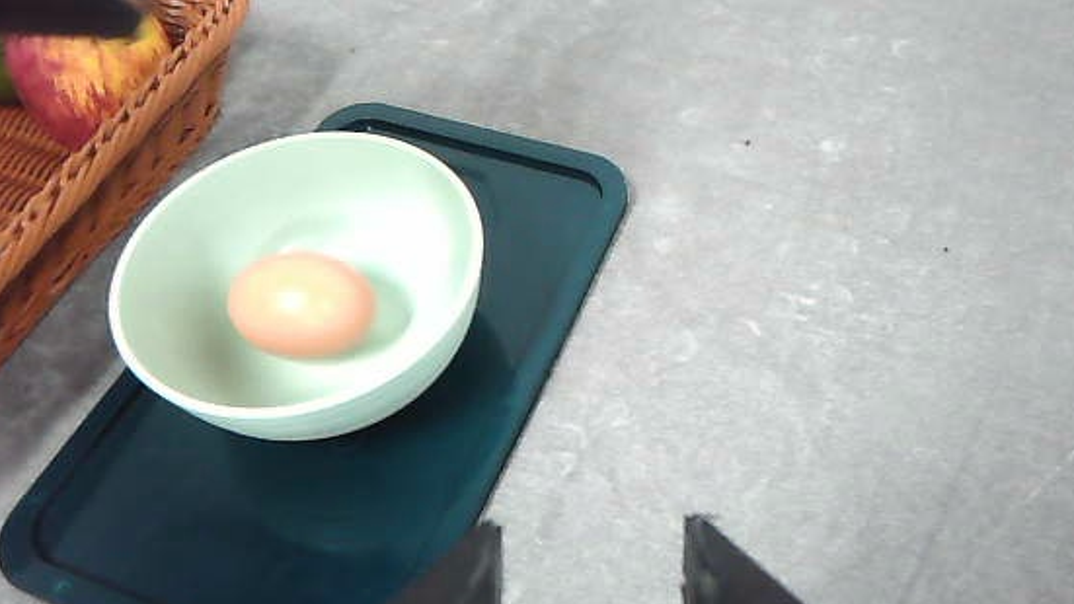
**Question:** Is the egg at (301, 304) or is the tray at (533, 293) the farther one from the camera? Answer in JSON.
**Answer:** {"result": "tray"}

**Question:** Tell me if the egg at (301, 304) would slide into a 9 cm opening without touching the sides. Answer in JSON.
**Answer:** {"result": true}

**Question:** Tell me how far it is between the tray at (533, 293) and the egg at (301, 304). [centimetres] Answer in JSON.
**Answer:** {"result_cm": 9.9}

